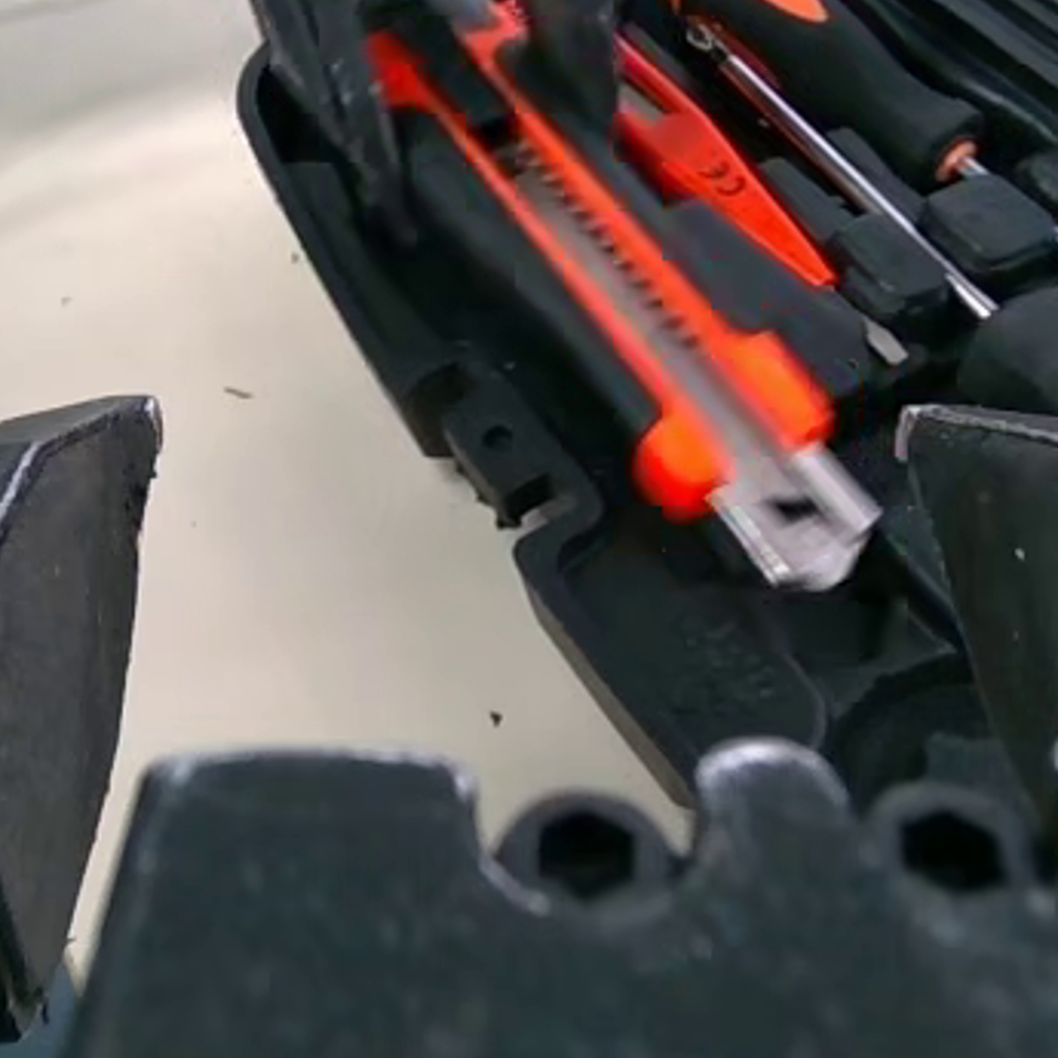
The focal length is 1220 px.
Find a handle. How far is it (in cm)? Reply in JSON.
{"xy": [768, 10], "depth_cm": 25.8}
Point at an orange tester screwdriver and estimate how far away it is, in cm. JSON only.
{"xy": [532, 194], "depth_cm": 21.8}
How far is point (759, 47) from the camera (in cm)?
25.9
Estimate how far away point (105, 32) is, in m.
0.319
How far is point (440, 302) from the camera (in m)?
0.220
